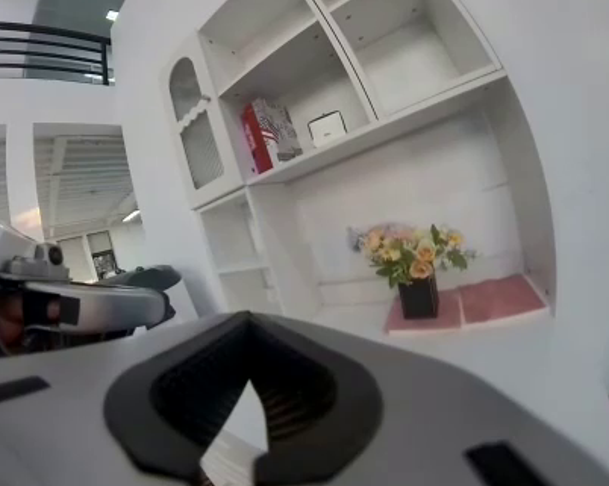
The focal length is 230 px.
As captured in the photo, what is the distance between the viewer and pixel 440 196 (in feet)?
2.169

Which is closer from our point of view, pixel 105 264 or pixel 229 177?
pixel 229 177

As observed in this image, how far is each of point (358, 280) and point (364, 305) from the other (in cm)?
8.8

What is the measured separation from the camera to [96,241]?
487.7 centimetres

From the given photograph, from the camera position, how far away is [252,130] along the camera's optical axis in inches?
26.86

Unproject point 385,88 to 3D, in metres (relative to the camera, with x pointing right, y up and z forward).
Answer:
(0.276, 0.470, 0.621)

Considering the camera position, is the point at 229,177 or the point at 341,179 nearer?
the point at 229,177

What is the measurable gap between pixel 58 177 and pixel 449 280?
373.1 cm

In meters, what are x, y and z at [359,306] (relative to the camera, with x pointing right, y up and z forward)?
(0.199, -0.228, 0.831)

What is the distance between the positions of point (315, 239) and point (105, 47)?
3005mm

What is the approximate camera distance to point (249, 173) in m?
0.681

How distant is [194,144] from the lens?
71.3 cm

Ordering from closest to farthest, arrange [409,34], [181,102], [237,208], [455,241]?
1. [455,241]
2. [409,34]
3. [181,102]
4. [237,208]

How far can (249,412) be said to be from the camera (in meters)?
0.453

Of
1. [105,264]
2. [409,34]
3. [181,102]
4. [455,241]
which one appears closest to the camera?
[455,241]

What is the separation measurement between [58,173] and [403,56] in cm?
337.8

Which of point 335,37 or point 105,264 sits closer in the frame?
point 335,37

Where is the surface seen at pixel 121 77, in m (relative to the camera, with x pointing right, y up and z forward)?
(-1.577, 1.449, 1.281)

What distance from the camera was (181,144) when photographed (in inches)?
29.16

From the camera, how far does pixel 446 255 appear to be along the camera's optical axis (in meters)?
0.428

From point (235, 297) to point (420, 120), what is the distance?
2.850ft

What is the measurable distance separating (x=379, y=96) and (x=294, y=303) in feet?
2.390

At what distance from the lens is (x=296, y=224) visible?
86.2 centimetres
